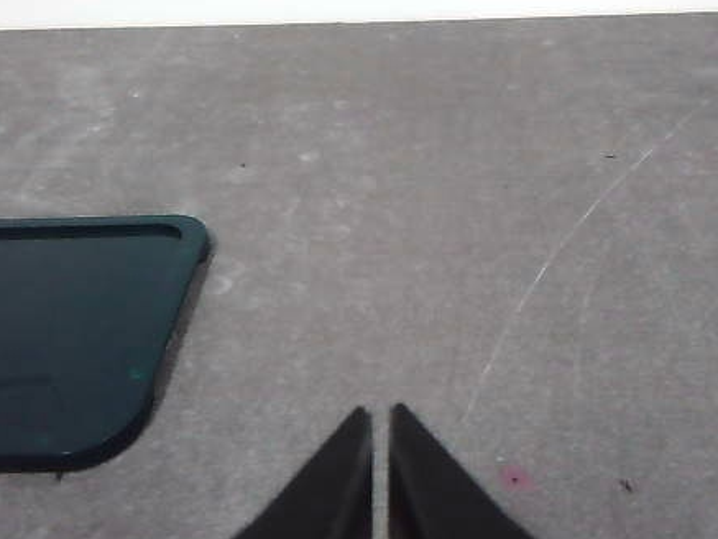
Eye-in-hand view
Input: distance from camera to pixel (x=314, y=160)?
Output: 46 centimeters
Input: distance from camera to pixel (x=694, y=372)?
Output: 29 centimeters
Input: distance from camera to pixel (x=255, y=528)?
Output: 8 centimeters
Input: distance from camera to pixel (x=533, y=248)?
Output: 37 centimeters
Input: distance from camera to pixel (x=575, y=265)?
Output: 36 centimeters
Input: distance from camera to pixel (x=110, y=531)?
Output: 24 centimeters
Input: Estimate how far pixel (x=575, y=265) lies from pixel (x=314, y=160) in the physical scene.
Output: 18 centimeters
